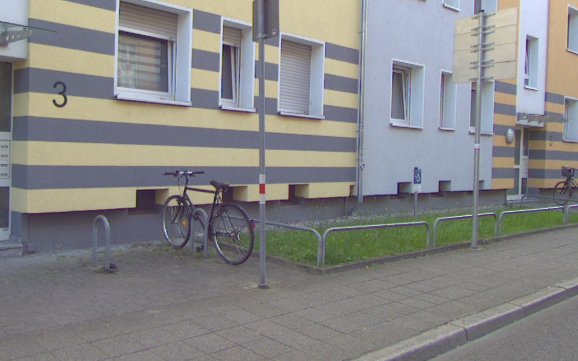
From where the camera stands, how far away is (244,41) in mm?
9073

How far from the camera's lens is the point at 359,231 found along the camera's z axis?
850cm

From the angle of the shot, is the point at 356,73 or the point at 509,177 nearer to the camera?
the point at 356,73

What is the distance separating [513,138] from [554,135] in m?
2.93

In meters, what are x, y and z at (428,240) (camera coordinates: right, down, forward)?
(2.05, 0.86, 8.90)

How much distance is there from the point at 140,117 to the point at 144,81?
0.72 m

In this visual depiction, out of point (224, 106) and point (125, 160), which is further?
point (224, 106)

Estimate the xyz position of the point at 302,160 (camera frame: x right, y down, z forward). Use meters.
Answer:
(0.20, -0.35, 10.02)

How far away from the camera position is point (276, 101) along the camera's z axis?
30.7ft

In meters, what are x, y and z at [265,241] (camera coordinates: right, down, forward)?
(-0.34, 0.78, 7.57)

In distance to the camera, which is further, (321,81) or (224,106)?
(321,81)

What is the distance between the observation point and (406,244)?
816 cm

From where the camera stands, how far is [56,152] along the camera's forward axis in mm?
6402

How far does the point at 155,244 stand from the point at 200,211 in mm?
847

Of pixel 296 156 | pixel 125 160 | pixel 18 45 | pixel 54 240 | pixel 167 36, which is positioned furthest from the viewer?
pixel 296 156

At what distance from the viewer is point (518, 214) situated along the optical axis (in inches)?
511

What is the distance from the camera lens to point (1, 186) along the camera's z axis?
635cm

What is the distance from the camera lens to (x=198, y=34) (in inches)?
314

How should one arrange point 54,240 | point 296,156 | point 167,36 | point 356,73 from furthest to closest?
point 356,73 > point 296,156 > point 167,36 > point 54,240

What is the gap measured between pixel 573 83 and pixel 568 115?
2.26 metres

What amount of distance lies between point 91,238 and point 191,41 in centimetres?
307

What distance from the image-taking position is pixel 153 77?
7.96m

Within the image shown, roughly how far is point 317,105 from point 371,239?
323cm
